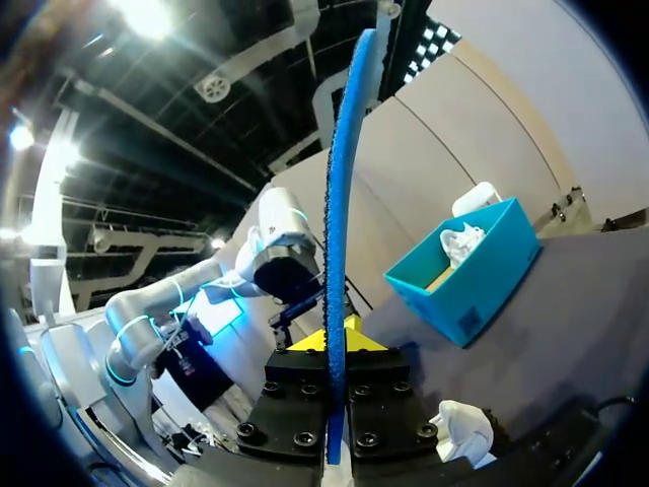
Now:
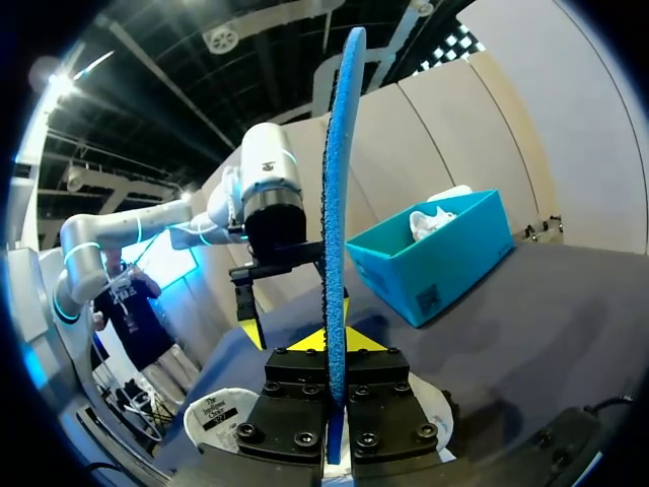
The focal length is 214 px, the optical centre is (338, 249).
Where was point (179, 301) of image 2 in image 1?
[230, 346]
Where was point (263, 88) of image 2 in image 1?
[268, 127]
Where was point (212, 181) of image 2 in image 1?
[241, 228]
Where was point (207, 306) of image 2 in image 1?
[257, 348]
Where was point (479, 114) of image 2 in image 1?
[479, 105]
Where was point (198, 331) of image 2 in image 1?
[250, 372]
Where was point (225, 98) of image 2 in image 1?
[234, 144]
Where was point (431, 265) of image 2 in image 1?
[467, 290]
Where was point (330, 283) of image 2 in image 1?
moved
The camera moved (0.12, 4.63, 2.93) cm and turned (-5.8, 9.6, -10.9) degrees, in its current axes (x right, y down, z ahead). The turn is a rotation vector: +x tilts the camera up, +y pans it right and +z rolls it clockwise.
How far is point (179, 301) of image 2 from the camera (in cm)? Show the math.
In image 1: (230, 346)
Lens distortion: too large to triangulate
Depth by eye ≈ 167.7 cm
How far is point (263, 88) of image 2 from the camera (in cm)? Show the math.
In image 1: (268, 127)
Lens distortion: too large to triangulate
Depth by eye ≈ 363.0 cm
